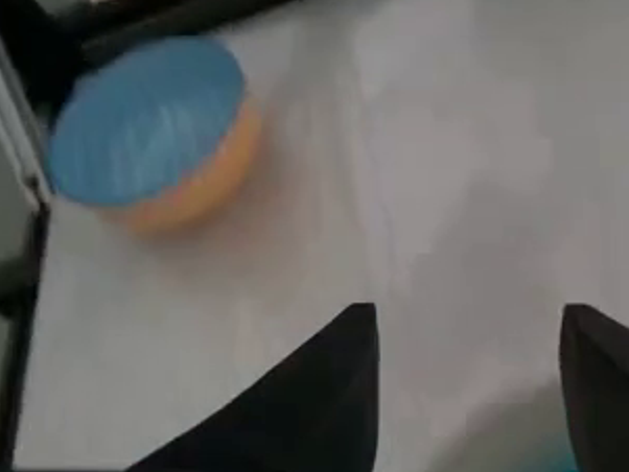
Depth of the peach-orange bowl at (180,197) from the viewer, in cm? 38.6 cm
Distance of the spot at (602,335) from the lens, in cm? 8.7 cm
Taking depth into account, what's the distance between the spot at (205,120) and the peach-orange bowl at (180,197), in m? 0.045 m
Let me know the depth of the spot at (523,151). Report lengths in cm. 35.8 cm
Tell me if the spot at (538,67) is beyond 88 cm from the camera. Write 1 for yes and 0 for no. 0
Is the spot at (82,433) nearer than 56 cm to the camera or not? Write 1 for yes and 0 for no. 1
